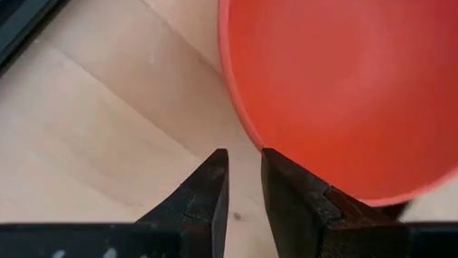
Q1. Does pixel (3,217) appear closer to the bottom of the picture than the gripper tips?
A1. Yes.

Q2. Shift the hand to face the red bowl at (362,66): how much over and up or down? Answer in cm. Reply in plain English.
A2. To face the red bowl at (362,66) head-on, the hand should translate 7.0 centimetres to the right and 2.5 centimetres up.

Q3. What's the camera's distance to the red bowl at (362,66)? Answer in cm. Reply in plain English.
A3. Looking through the camera, the red bowl at (362,66) is about 16.4 centimetres away.

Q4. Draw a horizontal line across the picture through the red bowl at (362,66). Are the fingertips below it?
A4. Yes.

